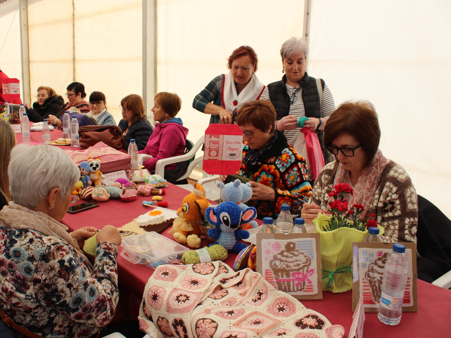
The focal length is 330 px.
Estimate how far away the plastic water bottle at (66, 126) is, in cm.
427.7
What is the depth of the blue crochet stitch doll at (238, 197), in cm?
172.9
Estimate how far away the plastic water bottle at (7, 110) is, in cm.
523.8
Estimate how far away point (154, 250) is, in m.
1.634
